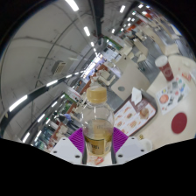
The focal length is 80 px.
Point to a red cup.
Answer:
(161, 65)

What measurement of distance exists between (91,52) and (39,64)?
16.796 feet

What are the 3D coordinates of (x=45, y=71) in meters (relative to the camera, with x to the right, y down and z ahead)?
(-3.036, -1.492, 3.352)

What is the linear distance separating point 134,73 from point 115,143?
715 millimetres

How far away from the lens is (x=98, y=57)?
6.18 m

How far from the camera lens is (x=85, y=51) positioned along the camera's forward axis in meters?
5.76

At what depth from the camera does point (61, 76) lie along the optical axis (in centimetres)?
539.4

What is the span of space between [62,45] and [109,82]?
3.25 meters

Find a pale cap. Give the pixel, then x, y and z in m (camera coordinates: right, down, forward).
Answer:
(98,92), at (0.000, -0.006, 0.091)

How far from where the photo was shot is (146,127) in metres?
0.28

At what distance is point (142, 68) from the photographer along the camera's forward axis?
2.12m

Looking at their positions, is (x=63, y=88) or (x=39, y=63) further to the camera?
(x=63, y=88)

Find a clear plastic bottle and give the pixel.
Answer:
(98,122)

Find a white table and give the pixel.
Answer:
(162, 126)

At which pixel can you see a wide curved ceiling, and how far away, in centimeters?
[44, 52], 232.8 centimeters

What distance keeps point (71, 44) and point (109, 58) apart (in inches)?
143.21

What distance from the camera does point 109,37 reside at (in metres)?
4.82

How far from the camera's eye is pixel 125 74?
661 millimetres

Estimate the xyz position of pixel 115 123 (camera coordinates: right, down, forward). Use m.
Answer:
(0.119, 0.179, 0.493)

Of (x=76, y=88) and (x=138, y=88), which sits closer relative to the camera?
(x=138, y=88)

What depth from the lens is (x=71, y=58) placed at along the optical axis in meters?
3.12
